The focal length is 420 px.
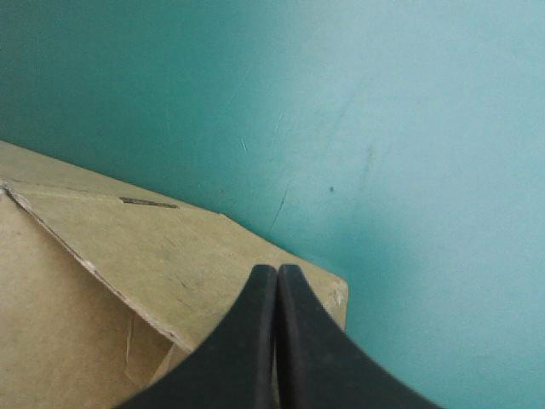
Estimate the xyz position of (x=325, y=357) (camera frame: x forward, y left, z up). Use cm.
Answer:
(7.5, -1.0, -3.0)

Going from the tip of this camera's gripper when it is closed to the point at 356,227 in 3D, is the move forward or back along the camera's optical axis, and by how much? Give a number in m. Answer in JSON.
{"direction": "forward", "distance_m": 0.179}

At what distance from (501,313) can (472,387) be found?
5.2 centimetres

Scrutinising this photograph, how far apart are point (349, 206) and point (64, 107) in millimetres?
252

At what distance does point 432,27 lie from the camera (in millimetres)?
302

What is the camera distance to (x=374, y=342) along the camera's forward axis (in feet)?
0.961

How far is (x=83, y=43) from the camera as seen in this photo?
14.23 inches

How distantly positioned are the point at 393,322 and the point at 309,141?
141mm

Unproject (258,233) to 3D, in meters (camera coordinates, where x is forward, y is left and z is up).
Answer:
(0.316, 0.010, -0.036)

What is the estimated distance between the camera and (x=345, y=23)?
316 mm

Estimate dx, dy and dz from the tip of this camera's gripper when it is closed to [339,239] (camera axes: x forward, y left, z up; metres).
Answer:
(0.181, -0.047, -0.008)

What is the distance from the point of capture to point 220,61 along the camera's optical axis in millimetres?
334

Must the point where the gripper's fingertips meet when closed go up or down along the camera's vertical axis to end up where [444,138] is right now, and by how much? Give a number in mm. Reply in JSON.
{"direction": "up", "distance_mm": 64}

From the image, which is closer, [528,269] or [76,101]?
[528,269]

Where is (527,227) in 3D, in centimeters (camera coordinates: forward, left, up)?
(27.9, -16.8, -2.8)

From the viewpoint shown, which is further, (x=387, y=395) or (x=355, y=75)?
(x=355, y=75)

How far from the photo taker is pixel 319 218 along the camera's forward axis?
30.7 centimetres

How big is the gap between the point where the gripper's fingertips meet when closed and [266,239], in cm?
19.2

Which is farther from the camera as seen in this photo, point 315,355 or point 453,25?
point 453,25

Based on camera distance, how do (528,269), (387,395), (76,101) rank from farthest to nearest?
(76,101) → (528,269) → (387,395)

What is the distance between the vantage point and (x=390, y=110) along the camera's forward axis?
304 mm

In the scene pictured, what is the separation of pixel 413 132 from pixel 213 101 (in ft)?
0.502

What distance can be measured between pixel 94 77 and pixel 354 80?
8.49 inches

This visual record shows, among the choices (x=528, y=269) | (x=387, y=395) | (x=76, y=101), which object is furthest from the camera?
(x=76, y=101)

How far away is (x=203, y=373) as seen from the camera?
68 millimetres

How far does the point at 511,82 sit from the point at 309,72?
0.454 feet

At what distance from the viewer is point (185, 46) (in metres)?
0.342
